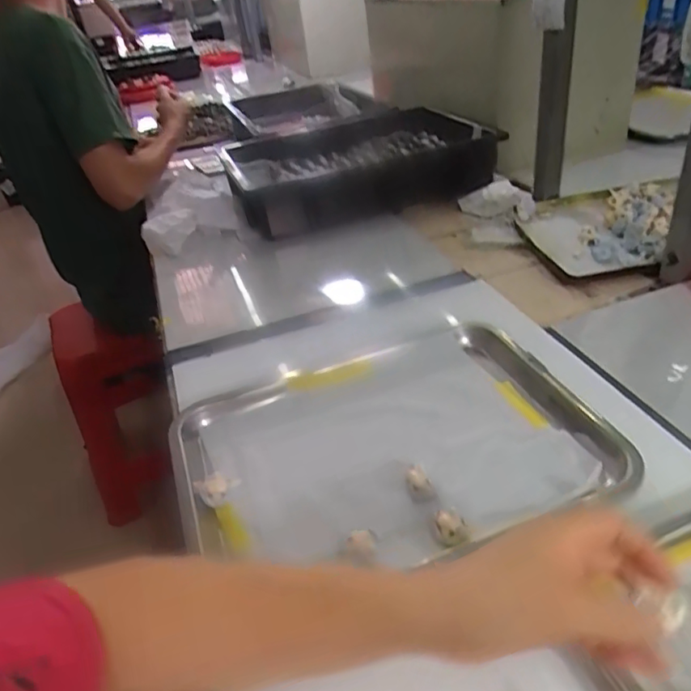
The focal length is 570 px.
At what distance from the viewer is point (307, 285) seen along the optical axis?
1.078m

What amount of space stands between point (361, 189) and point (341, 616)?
80.6 cm

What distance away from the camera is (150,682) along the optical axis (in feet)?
0.988

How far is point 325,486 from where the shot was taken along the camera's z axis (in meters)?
0.470

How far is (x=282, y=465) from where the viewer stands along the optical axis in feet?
1.582

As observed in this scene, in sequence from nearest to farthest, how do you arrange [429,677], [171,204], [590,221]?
[429,677], [590,221], [171,204]

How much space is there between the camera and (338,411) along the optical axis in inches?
21.10

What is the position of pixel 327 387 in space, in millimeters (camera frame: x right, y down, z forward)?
(-18, 42, 571)

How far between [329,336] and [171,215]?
0.454m

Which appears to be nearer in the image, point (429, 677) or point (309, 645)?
point (309, 645)

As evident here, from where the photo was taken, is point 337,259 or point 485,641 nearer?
point 485,641

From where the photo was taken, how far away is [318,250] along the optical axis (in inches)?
40.13

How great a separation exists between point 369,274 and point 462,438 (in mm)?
636

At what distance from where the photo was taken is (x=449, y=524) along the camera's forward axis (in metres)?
0.406

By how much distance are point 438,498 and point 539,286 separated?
383 mm

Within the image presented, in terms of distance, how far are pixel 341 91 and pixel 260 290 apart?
2.750ft

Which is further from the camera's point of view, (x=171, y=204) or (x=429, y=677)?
(x=171, y=204)

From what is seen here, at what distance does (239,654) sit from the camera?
290 millimetres

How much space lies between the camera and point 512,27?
36.87 inches

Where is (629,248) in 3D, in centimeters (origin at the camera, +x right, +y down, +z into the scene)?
(37.3, -12.7, 74.8)

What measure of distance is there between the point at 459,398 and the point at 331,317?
224 millimetres

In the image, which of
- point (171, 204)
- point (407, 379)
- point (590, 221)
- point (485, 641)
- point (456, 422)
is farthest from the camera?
point (171, 204)

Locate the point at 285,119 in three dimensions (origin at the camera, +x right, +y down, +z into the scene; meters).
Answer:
(-0.174, -0.653, 1.663)
